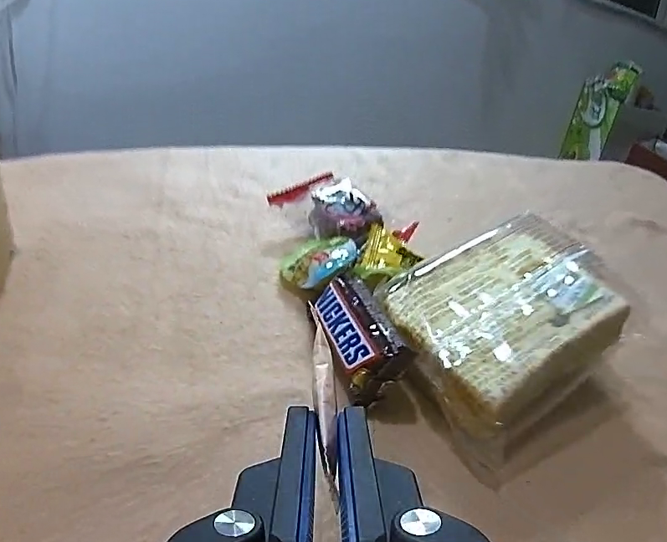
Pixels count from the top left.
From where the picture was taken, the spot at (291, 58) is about 77 cm away.
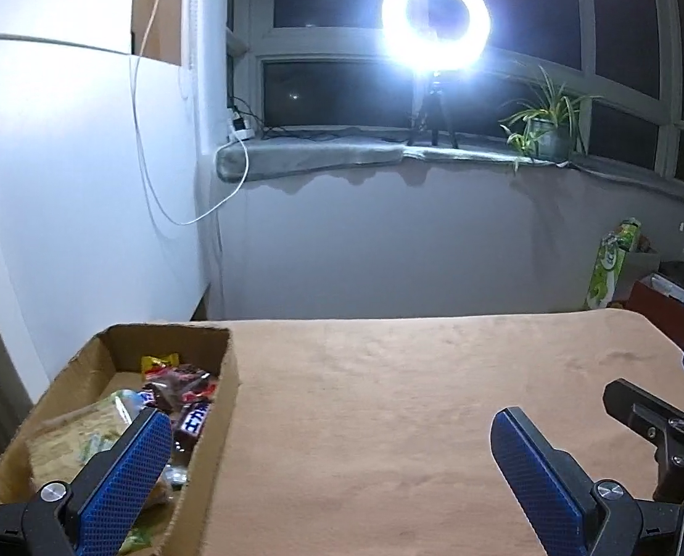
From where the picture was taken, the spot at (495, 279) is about 97 cm away.
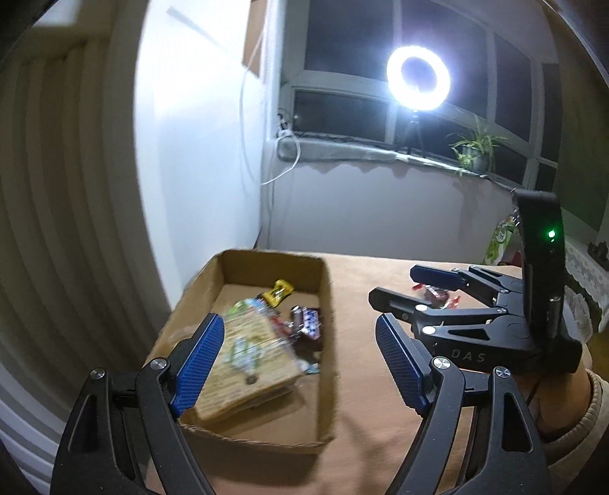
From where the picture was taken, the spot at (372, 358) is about 26 cm away.
